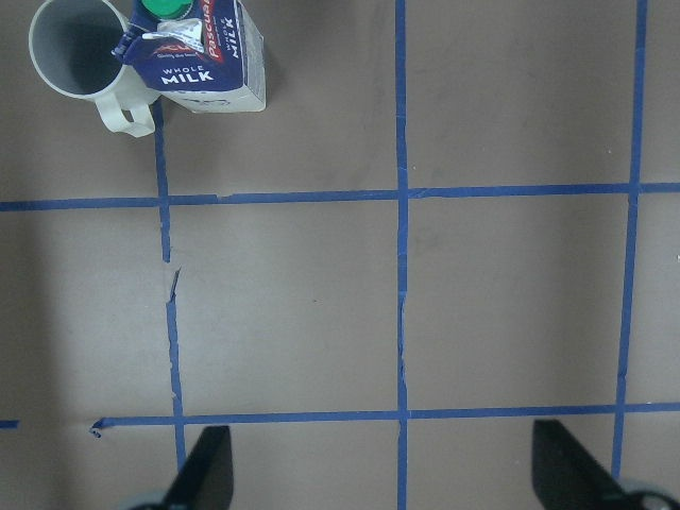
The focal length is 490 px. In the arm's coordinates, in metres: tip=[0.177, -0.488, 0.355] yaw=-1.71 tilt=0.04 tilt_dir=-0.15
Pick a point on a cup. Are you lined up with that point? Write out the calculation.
Cup: at (74, 34)
Where the gripper would land: (354, 286)
Gap right in the image ≈ -0.242 m
Gap up in the image ≈ 0.238 m
Image right, in the arm's axes = (cos(yaw), sin(yaw)) = (cos(-1.71), sin(-1.71)) = (-0.139, -0.990)
Image up, in the arm's axes = (-sin(yaw), cos(yaw)) = (0.990, -0.139)
Move = gap right × image right + gap up × image up = -0.242 × (-0.139, -0.990) + 0.238 × (0.990, -0.139) = (0.269, 0.206) m
New position = tip + move = (0.177, -0.488) + (0.269, 0.206) = (0.446, -0.282) m
Length of the move = √(0.269² + 0.206²) = 0.339 m
Lined up (within 0.02 m)? 0.339 ≥ 0.02, so no
